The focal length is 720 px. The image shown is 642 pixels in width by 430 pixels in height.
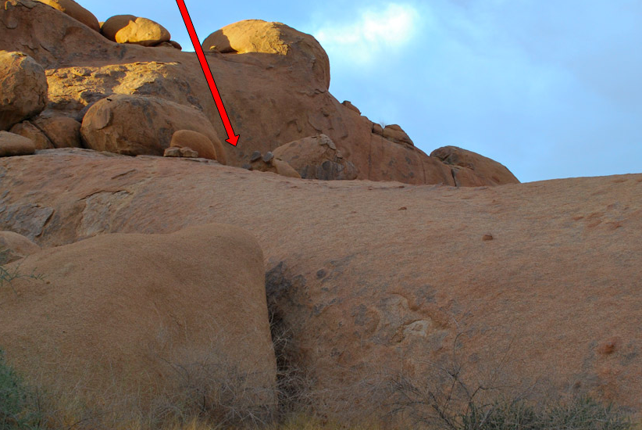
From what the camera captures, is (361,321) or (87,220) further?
(87,220)

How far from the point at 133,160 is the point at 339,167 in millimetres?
6568

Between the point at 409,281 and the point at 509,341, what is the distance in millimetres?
1156

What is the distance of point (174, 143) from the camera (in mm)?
14209

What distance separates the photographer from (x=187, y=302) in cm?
532

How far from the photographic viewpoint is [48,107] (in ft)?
56.9

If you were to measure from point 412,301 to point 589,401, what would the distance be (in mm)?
1825

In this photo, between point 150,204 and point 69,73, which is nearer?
point 150,204

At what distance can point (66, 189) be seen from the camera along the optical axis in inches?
435

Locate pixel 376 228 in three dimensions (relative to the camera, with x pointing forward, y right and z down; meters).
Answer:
(7.01, 0.54, 0.13)

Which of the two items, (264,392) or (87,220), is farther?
(87,220)

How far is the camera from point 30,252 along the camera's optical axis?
694cm

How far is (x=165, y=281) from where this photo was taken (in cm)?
531

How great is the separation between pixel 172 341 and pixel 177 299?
383 millimetres

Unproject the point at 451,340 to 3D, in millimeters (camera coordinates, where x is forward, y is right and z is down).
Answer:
(5009, 905, 871)

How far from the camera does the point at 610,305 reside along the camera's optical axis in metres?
4.79

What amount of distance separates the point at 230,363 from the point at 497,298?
1949 millimetres

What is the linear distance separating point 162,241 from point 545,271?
2975mm

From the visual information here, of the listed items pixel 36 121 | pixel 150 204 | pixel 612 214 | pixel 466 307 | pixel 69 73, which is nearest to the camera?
pixel 466 307

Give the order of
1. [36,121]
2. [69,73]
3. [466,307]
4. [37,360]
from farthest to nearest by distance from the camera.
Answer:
[69,73] > [36,121] > [466,307] > [37,360]

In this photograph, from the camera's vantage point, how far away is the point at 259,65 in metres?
24.5

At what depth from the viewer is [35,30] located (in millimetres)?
21239

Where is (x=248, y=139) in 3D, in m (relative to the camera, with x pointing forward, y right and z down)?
(22.52, -2.25, -2.36)
